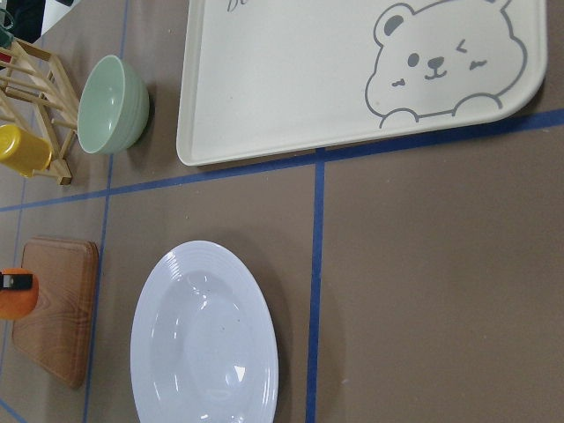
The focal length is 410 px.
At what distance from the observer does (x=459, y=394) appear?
26.2 cm

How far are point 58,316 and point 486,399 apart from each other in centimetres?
62.8

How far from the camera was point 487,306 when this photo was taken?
258 millimetres

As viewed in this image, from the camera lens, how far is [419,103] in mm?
304

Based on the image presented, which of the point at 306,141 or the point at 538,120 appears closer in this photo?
the point at 538,120

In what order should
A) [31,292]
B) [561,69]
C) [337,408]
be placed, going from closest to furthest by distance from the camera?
1. [561,69]
2. [337,408]
3. [31,292]

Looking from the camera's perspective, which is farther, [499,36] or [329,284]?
[329,284]

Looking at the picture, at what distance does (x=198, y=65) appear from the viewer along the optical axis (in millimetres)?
497

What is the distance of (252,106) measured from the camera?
42.5cm

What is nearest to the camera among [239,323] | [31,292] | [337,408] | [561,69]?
[561,69]

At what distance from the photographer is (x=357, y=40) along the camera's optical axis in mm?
348

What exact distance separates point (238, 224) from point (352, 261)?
0.465 ft

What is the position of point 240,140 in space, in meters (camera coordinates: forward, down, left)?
(0.431, -0.074, 0.045)

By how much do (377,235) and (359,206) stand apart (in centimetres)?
2.9

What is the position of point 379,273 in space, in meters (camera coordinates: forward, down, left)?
(0.310, 0.048, -0.074)

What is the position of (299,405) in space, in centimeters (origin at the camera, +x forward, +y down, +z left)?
(34.3, 16.5, -1.4)

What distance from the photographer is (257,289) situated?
1.121 feet

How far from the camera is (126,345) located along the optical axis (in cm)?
53.4

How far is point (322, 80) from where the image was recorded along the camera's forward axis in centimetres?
36.8

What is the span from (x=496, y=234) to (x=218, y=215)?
0.910 ft

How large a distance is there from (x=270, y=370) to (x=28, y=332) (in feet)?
1.99

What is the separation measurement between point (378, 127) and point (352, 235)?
0.292 feet

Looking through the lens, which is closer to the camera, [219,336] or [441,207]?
[441,207]
